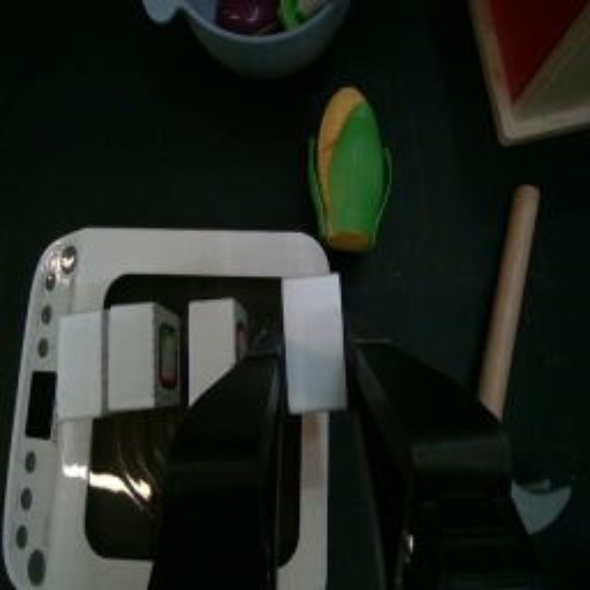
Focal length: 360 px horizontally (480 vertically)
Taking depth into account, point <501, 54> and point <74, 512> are 33.9 cm apart.
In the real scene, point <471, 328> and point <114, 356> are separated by 20.2 cm, point to point.
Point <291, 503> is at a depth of 19.4 cm.
